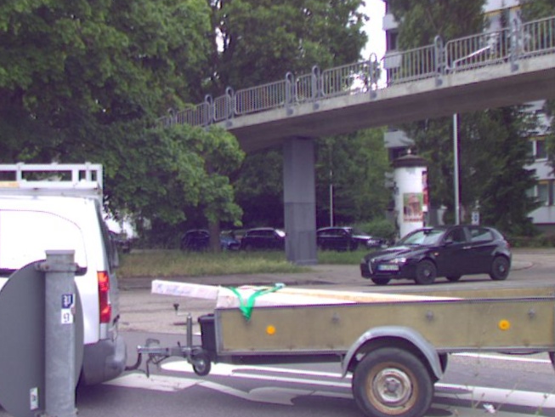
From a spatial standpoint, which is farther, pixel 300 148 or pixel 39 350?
pixel 300 148

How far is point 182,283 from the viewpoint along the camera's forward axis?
7.30 m

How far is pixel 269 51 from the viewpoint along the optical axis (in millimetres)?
33939

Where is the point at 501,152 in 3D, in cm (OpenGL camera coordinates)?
(1348, 330, -5464)

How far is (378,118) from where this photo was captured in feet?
90.1

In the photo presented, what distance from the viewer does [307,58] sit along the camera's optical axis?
112ft

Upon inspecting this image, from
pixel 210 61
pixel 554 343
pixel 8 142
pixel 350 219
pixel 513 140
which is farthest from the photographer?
pixel 350 219

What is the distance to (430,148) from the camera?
4969 centimetres

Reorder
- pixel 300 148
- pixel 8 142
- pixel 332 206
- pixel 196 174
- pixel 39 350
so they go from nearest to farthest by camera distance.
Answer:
1. pixel 39 350
2. pixel 8 142
3. pixel 196 174
4. pixel 300 148
5. pixel 332 206

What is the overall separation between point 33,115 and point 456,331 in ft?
75.0

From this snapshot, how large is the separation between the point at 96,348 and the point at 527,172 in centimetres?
5093

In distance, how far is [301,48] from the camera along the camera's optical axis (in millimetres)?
34084

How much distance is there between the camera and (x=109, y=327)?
6.56m

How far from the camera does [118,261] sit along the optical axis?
660 cm

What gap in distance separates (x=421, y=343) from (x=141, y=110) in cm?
2030

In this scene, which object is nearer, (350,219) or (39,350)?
(39,350)

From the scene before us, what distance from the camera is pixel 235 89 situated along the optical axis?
35.9 metres

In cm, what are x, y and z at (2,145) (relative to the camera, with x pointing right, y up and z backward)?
(-718, 162, -2146)

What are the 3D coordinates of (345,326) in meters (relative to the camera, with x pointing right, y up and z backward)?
(0.49, -0.86, -6.44)

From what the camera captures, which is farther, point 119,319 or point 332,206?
point 332,206

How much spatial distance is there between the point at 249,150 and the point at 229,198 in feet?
20.1

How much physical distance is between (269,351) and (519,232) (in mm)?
48912

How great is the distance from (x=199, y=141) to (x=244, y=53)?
9.41 m
